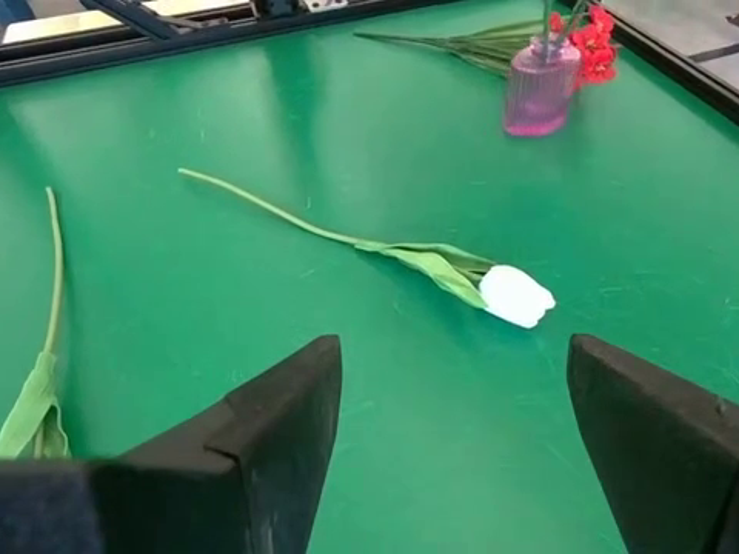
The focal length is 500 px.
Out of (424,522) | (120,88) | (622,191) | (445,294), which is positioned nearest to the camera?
(424,522)

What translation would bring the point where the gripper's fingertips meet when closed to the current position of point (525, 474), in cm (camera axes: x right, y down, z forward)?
(6.7, 9.2, 16.3)

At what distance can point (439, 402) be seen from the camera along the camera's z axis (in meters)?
0.303

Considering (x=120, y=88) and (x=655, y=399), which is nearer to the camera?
(x=655, y=399)

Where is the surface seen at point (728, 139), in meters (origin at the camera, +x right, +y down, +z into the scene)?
(0.340, -0.131, 0.443)

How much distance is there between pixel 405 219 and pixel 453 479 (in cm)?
20.9

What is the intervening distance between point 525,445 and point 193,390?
0.207 m

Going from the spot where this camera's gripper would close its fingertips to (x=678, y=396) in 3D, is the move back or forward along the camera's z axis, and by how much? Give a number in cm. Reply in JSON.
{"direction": "back", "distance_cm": 3.6}

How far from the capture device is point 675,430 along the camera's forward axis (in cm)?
6.9

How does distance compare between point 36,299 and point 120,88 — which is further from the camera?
point 120,88

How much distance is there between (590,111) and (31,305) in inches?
20.38

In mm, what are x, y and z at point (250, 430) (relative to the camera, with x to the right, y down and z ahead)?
(-15, 19, 65)

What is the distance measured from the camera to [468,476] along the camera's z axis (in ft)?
0.898

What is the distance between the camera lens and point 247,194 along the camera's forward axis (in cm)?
44.2

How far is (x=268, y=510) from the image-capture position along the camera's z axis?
6.5cm

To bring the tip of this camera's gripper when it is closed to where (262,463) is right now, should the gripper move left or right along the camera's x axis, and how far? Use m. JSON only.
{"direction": "left", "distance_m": 0.033}

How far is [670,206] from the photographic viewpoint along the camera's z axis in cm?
39.2

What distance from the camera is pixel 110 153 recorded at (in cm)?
50.4

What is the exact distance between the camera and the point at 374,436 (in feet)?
0.965

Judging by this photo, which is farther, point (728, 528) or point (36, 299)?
point (36, 299)

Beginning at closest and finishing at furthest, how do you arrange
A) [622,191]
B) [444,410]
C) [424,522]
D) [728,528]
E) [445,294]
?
1. [728,528]
2. [424,522]
3. [444,410]
4. [445,294]
5. [622,191]

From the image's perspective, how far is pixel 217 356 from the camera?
0.341 meters

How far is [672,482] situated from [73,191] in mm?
518

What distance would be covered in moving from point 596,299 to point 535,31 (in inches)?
13.39

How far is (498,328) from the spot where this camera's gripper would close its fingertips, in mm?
235

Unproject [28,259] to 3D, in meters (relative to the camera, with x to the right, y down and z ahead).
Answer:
(-0.269, -0.014, 0.418)

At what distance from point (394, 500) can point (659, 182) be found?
13.53 inches
